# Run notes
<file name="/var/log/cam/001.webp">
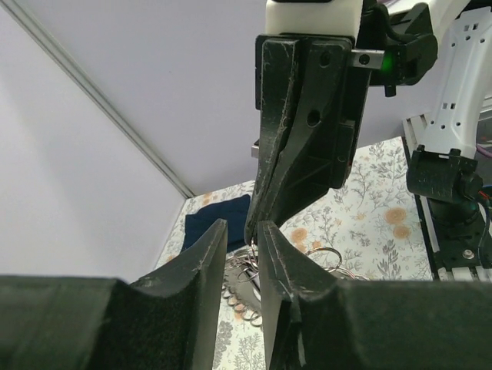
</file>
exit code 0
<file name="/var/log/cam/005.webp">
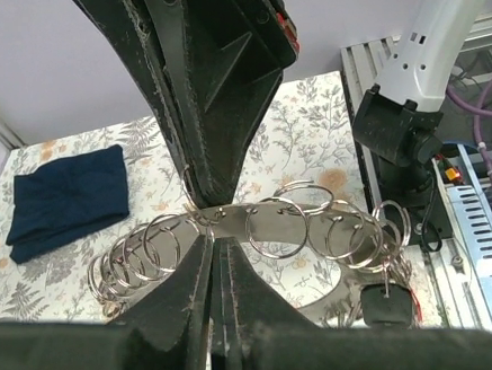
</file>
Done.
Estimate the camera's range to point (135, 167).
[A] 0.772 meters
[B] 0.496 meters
[A]
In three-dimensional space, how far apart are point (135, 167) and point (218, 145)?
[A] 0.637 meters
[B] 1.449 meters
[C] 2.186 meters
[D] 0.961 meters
[A]
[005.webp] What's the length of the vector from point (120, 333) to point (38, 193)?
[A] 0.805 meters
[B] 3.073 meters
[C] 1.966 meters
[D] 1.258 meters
[A]
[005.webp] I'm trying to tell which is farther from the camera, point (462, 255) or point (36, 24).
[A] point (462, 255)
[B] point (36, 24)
[B]
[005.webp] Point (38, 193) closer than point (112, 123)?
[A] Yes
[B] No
[A]
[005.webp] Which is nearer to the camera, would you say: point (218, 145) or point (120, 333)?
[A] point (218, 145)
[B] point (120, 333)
[B]
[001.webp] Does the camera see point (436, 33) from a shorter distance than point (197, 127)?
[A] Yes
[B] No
[A]
